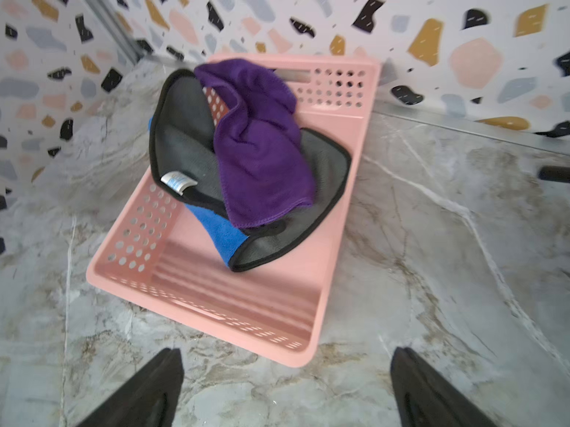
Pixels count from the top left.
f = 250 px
- If this photo were placed immediately to the right of another photo, would the pink basket at (x=157, y=264) be closer to the join than to this photo's outer edge? Format: JSON
- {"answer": "yes"}
- Is it true that the part of the pink basket at (x=157, y=264) is anywhere but the right half of the image? Format: JSON
- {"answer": "yes"}
